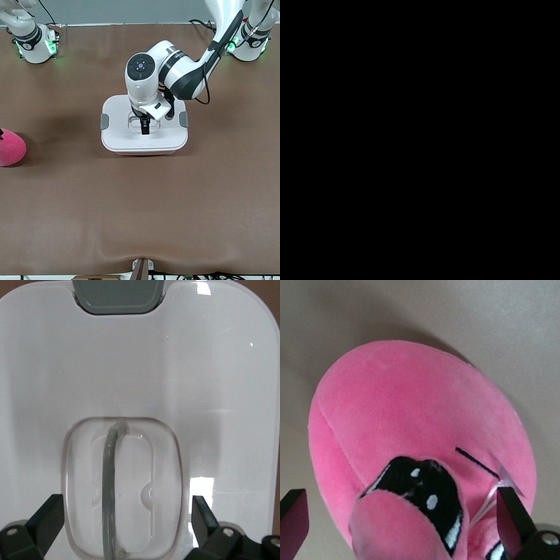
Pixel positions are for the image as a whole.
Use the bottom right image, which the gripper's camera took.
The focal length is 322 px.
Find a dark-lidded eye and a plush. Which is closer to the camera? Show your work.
Dark-lidded eye: pixel (421, 491), depth: about 13.3 cm
Plush: pixel (406, 408), depth: about 17.5 cm
Compare the depths: 13.3 < 17.5
Answer: dark-lidded eye
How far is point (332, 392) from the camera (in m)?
0.195
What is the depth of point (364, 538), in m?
0.123
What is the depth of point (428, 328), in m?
0.275
